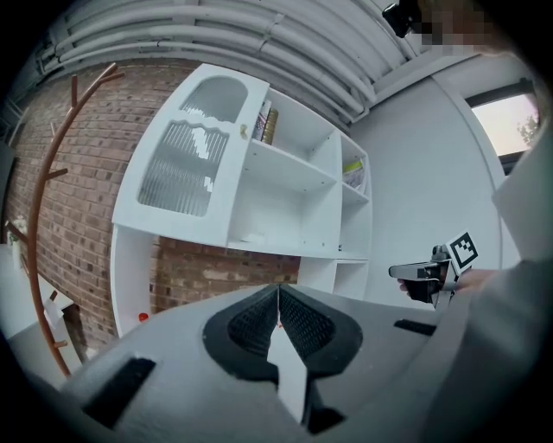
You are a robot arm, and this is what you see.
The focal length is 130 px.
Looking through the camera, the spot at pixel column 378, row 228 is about 33 in away.
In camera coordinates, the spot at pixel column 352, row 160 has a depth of 30 in.
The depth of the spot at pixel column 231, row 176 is 12 in.
